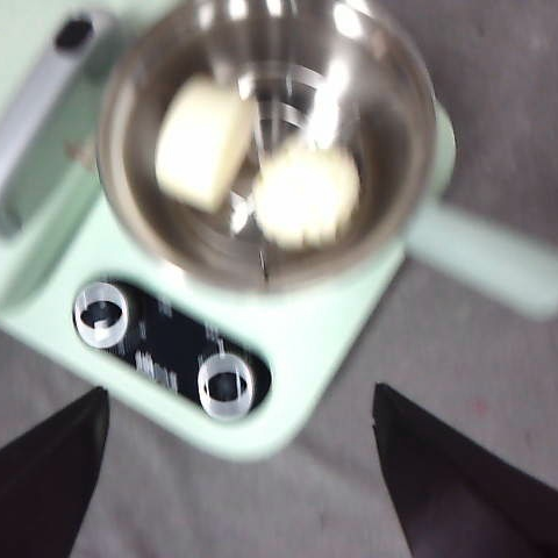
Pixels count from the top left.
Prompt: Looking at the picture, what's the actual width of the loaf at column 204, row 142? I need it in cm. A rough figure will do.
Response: 4 cm

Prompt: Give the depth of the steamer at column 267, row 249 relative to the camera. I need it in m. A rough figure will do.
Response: 0.26 m

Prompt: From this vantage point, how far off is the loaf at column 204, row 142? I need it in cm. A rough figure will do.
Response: 26 cm

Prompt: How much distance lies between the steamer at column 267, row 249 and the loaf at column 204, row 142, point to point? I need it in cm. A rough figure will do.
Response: 6 cm

